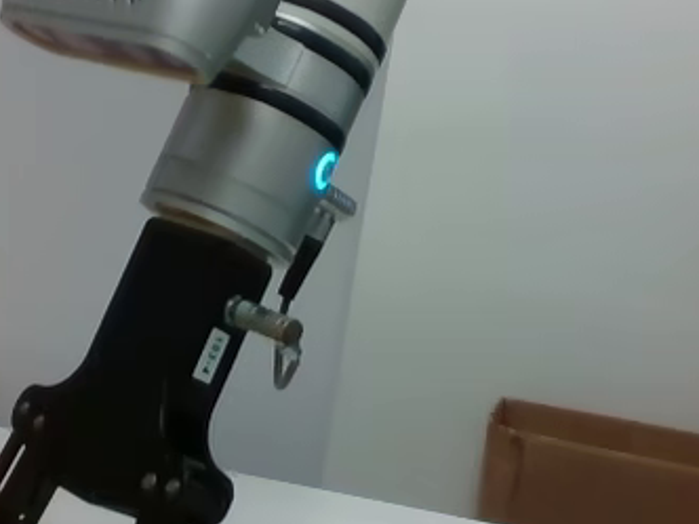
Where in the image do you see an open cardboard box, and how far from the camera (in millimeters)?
(609, 474), 2657 millimeters

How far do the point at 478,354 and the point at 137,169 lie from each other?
6.597ft

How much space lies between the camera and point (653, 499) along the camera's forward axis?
105.08 inches

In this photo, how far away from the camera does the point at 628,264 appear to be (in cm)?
284.4

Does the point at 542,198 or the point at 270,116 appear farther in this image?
the point at 542,198

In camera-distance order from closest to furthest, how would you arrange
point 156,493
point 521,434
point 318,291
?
point 156,493 → point 318,291 → point 521,434

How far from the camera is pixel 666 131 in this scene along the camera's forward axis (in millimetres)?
2798

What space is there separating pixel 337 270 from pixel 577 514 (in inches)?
73.25

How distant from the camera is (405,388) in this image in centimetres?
283.5

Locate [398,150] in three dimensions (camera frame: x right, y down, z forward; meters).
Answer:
(0.104, -0.237, 2.740)

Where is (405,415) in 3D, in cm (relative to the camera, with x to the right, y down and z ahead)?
(12.2, 33.9, 284.5)

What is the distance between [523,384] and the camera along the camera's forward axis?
2.865 meters

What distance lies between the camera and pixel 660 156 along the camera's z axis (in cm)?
280.7

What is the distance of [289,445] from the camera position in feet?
3.104

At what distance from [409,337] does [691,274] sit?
618 mm

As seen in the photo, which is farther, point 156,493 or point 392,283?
point 392,283

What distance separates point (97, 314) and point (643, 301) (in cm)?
211.6

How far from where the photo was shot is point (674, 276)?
2.862 metres
